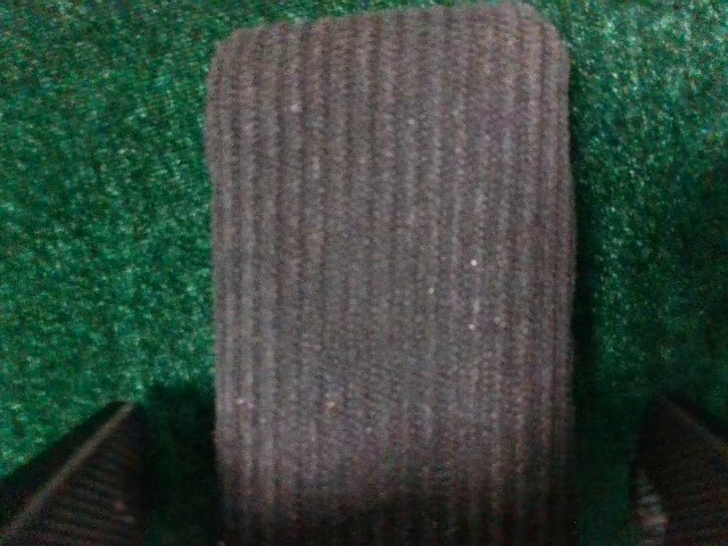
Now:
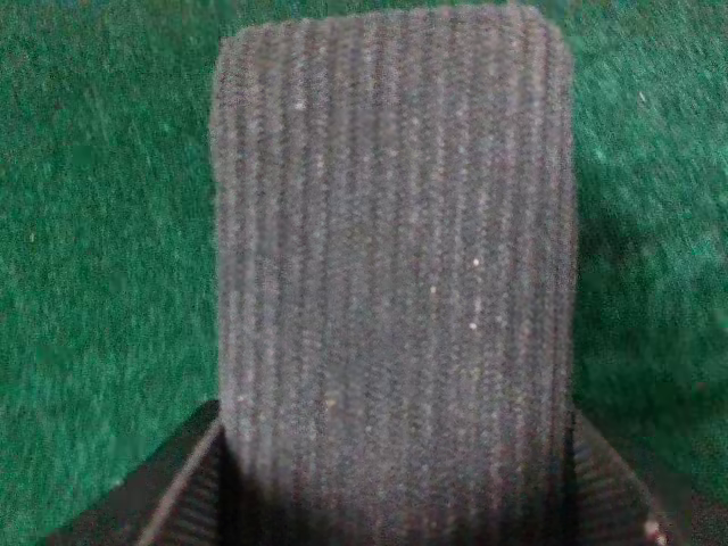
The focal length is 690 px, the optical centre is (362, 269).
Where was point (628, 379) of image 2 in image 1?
out of view
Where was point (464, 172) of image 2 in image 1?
moved
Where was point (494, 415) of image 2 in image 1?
moved
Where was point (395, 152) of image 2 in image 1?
moved
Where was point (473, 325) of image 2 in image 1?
moved
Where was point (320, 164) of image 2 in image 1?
moved
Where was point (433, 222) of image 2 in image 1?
moved
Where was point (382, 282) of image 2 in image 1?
moved
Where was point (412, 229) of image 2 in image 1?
moved
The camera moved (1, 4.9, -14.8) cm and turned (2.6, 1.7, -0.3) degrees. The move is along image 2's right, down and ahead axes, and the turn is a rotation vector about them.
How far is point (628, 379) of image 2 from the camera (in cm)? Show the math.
Same point in image 1: out of view, so can't triangulate
Estimated depth: about 28.9 cm
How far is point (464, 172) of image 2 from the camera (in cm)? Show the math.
Same point in image 1: it moved, so can't triangulate
Estimated depth: about 9.6 cm
